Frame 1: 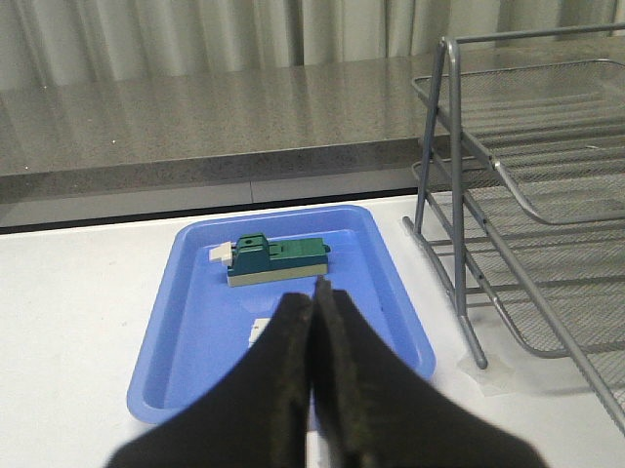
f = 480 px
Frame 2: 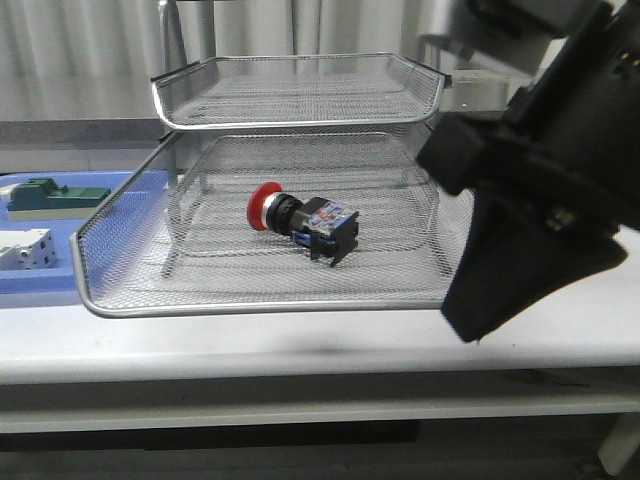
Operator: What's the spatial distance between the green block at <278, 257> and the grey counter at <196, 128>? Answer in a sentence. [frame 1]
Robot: A string stretched from the green block at <278, 257> to the grey counter at <196, 128> would measure 369 mm.
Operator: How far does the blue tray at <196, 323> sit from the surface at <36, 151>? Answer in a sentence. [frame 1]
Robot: The direct distance between the surface at <36, 151> and the blue tray at <196, 323> works out to 468 mm.
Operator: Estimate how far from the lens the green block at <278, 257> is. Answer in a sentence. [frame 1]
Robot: From where the picture was taken, the green block at <278, 257> is about 560 mm away.
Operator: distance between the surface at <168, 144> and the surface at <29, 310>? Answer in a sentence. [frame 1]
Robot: Measured point to point, the surface at <168, 144> and the surface at <29, 310> are 311 mm apart.
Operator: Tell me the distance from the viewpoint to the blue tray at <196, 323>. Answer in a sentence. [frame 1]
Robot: The blue tray at <196, 323> lies at roughly 517 mm from the camera.
